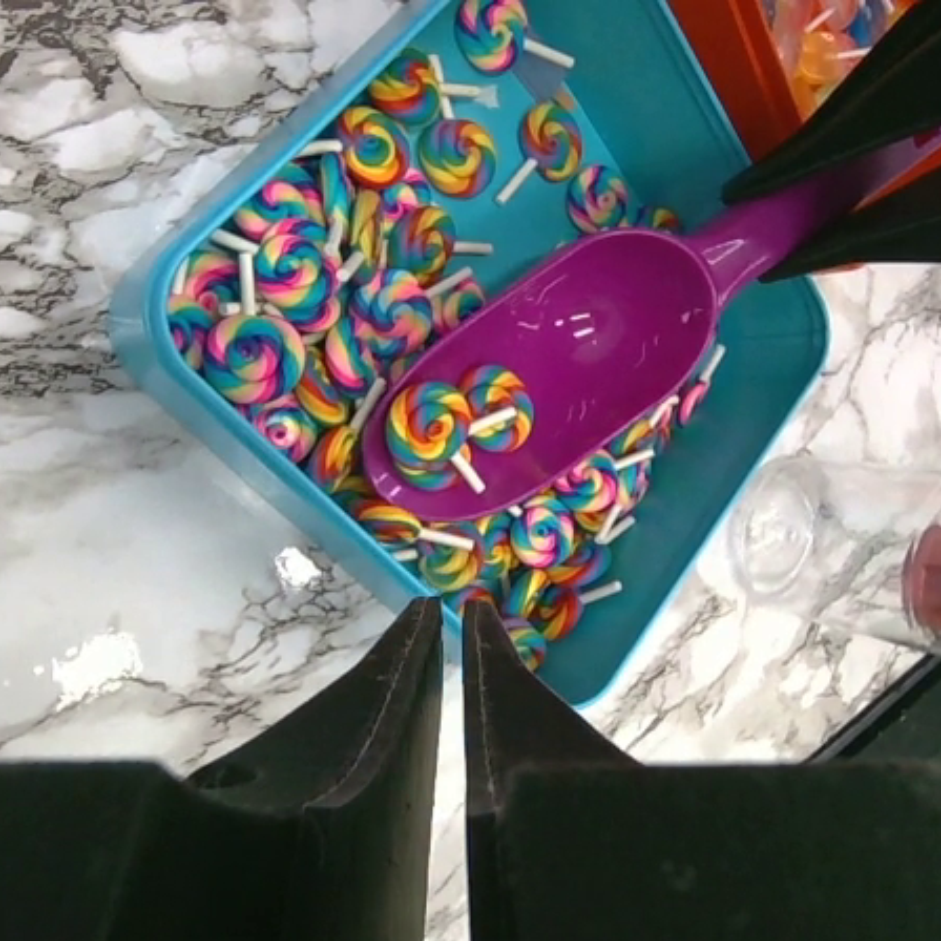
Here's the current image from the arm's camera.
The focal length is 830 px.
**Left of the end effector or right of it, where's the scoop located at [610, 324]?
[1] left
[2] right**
[2]

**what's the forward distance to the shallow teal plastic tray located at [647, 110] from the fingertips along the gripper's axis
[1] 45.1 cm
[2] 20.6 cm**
[2]

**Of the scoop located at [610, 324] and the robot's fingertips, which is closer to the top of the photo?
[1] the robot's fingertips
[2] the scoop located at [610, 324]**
[2]

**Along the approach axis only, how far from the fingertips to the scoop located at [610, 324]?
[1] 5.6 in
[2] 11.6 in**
[1]

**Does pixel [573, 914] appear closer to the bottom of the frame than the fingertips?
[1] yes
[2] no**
[1]

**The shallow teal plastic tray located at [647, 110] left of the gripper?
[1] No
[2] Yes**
[1]

